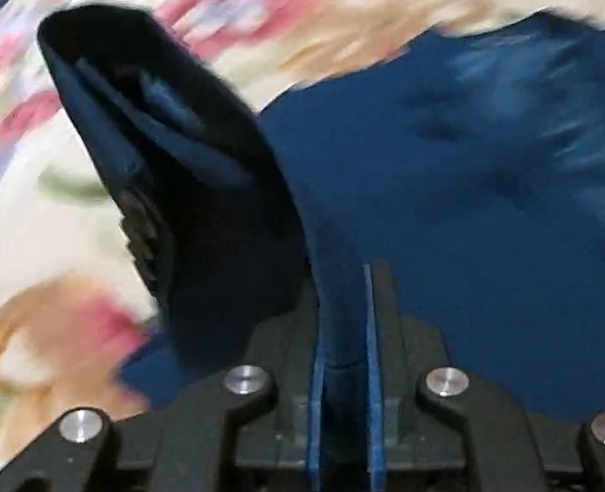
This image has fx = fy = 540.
Is the spot at pixel (551, 99) more in the foreground than the spot at pixel (302, 458)?
A) Yes
B) No
-> B
If you stretched a string from the spot at pixel (302, 458) straight to the spot at pixel (86, 481), how long would it be?
A) 0.215 metres
B) 0.058 metres
C) 0.030 metres
D) 0.111 metres
-> C
Depth of the spot at pixel (106, 400) from the viewer?
A) 0.159 metres
B) 0.092 metres
C) 0.053 metres
D) 0.275 metres
-> D
The spot at pixel (553, 69) or the spot at pixel (86, 481), which one's closer?
A) the spot at pixel (86, 481)
B) the spot at pixel (553, 69)
-> A
Depth reading at the spot at pixel (478, 285)?
A) 0.131 metres
B) 0.279 metres
-> B
Range to the spot at pixel (36, 400)?
A) 0.276 metres
B) 0.044 metres
C) 0.081 metres
D) 0.149 metres
-> A
For the log: distance between the spot at pixel (553, 69) and the spot at pixel (551, 99)?
A) 0.052 metres
B) 0.028 metres
C) 0.100 metres
D) 0.189 metres
-> A
How far is the spot at pixel (106, 400) to the spot at pixel (36, 400)?
A) 0.091 metres
B) 0.181 metres
C) 0.046 metres
-> C
